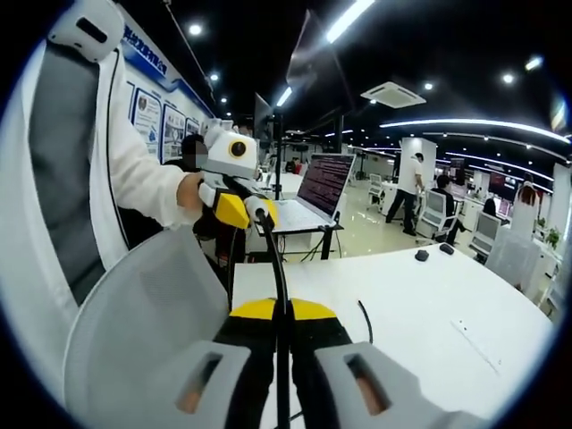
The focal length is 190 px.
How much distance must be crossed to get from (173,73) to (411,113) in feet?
15.65

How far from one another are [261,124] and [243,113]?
365.4cm

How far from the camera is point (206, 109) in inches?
137.60

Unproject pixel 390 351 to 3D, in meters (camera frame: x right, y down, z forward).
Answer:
(0.228, 0.297, 0.284)

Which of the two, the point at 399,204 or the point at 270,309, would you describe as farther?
the point at 399,204

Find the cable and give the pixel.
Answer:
(276, 269)

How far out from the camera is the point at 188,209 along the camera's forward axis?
29.1 centimetres

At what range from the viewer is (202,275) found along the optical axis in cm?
37.9

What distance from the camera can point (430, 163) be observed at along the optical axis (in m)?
4.45

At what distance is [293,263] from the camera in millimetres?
652

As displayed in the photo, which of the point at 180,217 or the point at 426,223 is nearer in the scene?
the point at 180,217

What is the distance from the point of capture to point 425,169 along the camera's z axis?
450.6 cm

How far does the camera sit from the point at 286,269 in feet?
2.01

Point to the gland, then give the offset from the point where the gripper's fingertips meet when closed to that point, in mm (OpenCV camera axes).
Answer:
(256, 207), offset (-32, -69, 49)

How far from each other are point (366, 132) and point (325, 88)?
536.2 centimetres

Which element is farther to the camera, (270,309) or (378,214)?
(378,214)

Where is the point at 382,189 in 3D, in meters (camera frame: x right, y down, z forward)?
(2.270, -0.631, 3.968)

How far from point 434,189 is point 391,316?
2.55 metres

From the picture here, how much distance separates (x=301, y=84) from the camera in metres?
0.66
